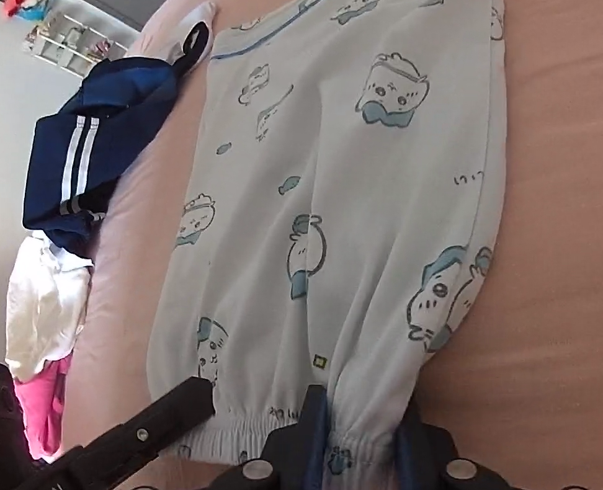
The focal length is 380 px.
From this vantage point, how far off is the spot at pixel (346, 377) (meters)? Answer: Around 0.110 m.
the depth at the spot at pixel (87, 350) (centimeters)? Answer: Around 35.0 cm.
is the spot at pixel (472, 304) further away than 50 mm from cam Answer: Yes.
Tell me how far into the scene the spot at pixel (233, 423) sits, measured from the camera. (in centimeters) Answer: Around 14.2 cm.
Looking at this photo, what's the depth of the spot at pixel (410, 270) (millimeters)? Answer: Around 112 mm.
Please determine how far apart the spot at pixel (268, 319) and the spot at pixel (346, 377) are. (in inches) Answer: Around 1.9 in.
